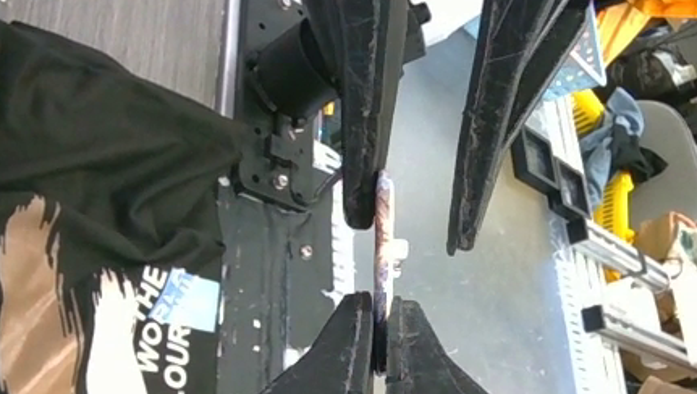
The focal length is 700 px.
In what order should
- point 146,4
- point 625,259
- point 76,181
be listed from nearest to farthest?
point 76,181 < point 146,4 < point 625,259

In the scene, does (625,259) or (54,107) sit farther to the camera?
(625,259)

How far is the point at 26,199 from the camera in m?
0.354

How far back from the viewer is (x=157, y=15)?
1.660 feet

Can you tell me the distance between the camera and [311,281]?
20.19 inches

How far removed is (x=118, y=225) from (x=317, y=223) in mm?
172

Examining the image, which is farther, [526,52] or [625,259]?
[625,259]

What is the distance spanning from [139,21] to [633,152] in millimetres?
1275

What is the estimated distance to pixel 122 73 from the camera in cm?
42.1

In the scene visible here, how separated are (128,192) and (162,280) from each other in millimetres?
54

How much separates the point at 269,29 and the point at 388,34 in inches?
17.48

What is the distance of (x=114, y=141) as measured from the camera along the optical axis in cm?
40.4

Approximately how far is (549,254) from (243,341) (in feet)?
1.532

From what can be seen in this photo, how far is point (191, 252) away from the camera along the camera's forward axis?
42.6 cm

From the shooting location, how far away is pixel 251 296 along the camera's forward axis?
0.471 m

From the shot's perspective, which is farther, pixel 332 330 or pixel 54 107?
pixel 54 107

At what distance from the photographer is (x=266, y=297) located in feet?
1.571

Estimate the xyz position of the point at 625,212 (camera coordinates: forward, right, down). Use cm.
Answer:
(143.4, 58.1, 3.2)

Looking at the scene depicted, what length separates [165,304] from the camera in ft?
1.350

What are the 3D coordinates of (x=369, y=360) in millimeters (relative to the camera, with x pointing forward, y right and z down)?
(120, 4, 28)

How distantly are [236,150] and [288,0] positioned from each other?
7.65 inches

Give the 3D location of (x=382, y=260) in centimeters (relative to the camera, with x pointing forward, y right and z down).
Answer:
(13.8, 0.7, 1.3)

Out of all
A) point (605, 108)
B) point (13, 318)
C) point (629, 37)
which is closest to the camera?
point (13, 318)
